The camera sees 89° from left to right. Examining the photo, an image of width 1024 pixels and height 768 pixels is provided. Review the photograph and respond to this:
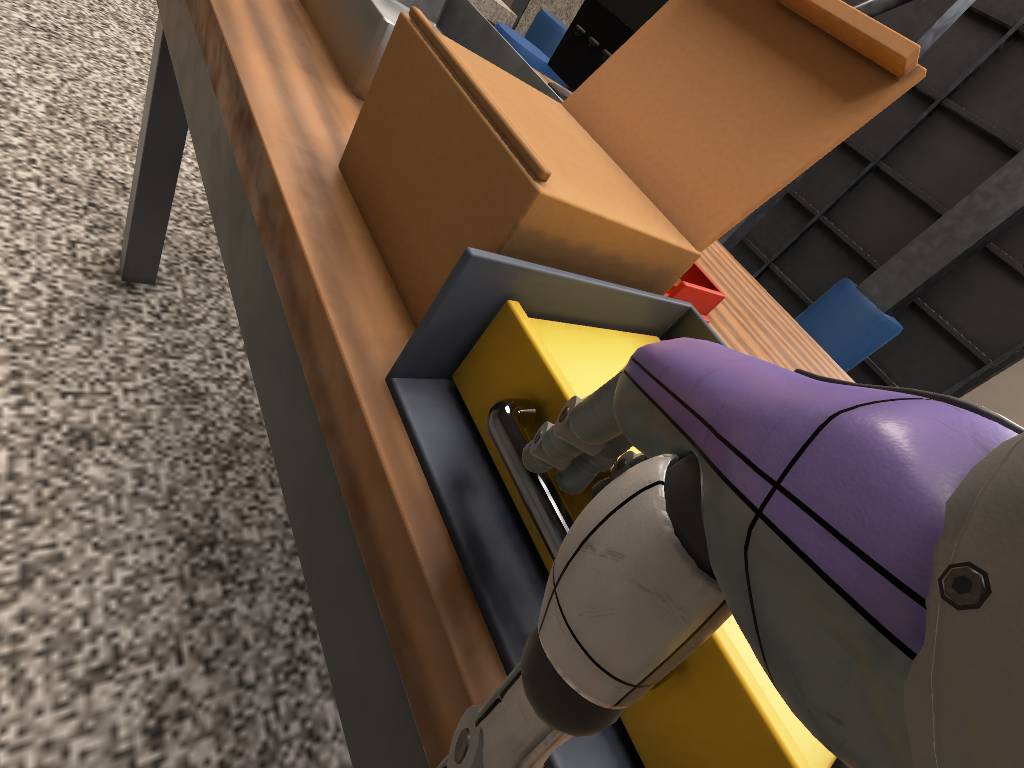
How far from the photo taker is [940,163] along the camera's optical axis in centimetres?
368.8

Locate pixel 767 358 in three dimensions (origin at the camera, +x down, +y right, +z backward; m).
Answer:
(-0.040, 0.396, -0.806)

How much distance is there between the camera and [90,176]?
1.463 metres

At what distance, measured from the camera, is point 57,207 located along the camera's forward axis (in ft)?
4.368

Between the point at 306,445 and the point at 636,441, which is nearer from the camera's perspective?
the point at 636,441

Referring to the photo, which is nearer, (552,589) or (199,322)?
(552,589)

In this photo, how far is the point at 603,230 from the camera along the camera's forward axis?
31.9 cm

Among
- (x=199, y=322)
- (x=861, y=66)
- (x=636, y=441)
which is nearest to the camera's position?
(x=636, y=441)

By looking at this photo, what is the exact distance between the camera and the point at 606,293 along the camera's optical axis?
1.075 feet

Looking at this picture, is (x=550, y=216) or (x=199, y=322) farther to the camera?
(x=199, y=322)

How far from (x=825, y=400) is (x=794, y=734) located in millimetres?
192

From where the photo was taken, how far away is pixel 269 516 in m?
1.107

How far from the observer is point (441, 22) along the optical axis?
104.7cm

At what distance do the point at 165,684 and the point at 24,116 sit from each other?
5.320ft

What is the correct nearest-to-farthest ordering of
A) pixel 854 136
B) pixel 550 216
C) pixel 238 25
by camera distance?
pixel 550 216, pixel 238 25, pixel 854 136

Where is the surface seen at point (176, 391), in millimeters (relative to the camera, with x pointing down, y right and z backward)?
(17, -760, -1178)

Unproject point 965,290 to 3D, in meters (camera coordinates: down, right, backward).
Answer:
(-0.643, 3.119, -3.579)

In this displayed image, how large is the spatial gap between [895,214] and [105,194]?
4723 millimetres

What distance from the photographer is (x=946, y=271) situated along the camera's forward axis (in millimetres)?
3180

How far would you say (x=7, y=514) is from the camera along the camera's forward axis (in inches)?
34.13

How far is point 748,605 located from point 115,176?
1.977m

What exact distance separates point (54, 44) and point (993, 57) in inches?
204.51

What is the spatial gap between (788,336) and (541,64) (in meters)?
2.727
